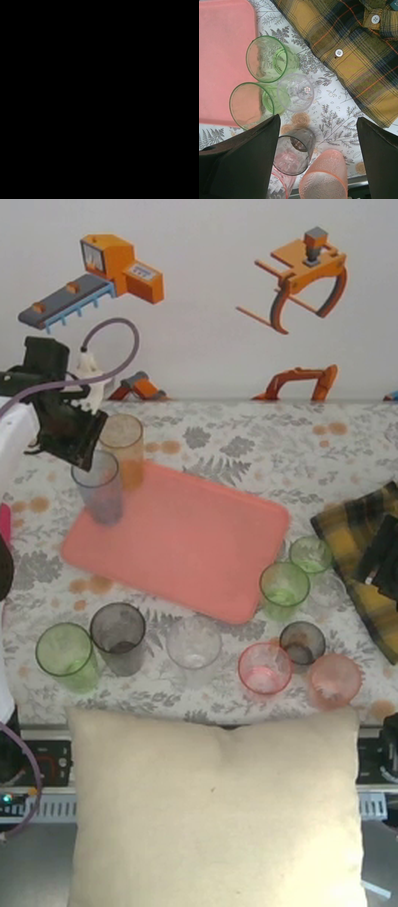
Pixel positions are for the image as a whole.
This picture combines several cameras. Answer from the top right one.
<question>From the TCP, which is closer: the salmon-pink tray at (215, 62) or the yellow-black plaid cloth at (385, 62)?</question>
<answer>the yellow-black plaid cloth</answer>
